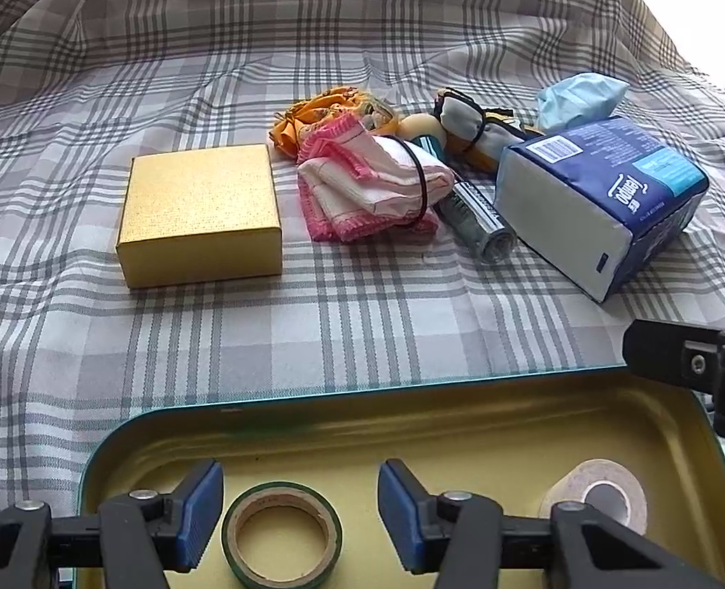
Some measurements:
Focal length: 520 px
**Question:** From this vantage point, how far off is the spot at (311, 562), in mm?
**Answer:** Approx. 195 millimetres.

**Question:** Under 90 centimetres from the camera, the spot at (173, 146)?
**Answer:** Yes.

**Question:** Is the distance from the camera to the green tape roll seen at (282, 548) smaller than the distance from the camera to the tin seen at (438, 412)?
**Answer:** Yes.

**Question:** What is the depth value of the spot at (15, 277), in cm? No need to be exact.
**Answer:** Approx. 27 centimetres.

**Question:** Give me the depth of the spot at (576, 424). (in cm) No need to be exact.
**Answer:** Approx. 26 centimetres.

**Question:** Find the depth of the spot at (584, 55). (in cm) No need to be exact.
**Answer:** Approx. 60 centimetres.

